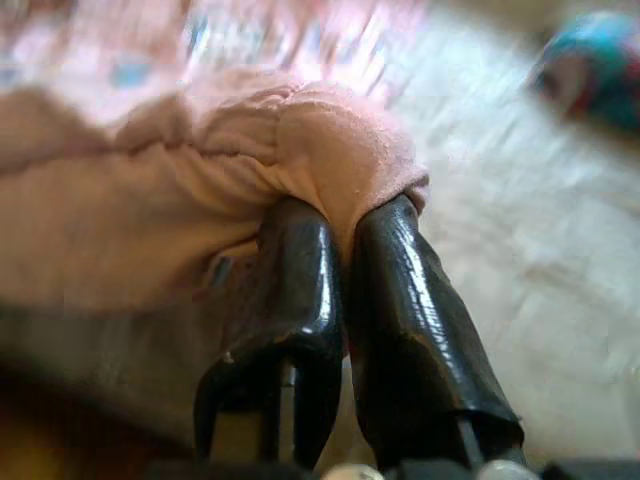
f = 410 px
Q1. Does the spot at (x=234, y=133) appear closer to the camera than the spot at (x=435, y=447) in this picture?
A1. No

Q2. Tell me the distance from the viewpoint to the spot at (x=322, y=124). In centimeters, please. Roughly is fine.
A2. ~8 centimetres

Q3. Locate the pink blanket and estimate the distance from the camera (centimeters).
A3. (x=330, y=151), 8 centimetres

